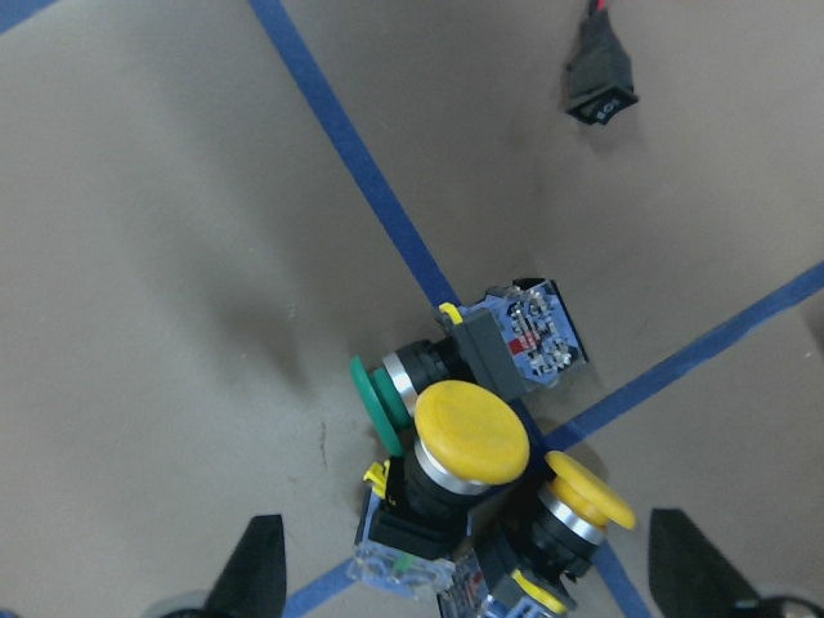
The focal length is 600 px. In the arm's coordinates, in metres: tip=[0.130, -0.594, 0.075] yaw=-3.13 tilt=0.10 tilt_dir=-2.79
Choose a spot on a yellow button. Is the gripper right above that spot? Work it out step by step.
Yellow button: at (470, 430)
Where the gripper would land: (448, 491)
Offset right in the image ≈ 0.006 m
Offset up in the image ≈ 0.019 m
Image right, in the arm's axes = (cos(yaw), sin(yaw)) = (cos(-3.13), sin(-3.13)) = (-1.000, -0.012)
Image up, in the arm's axes = (-sin(yaw), cos(yaw)) = (0.012, -1.000)
Move = offset right × image right + offset up × image up = 0.006 × (-1.000, -0.012) + 0.019 × (0.012, -1.000) = (-0.006, -0.019) m
Target = tip + move = (0.130, -0.594) + (-0.006, -0.019) = (0.124, -0.613) m
Length of the move = √((-0.006)² + (-0.019)²) = 0.01992 m
Lined up (within 0.02 m)? 0.01992 < 0.02, so yes
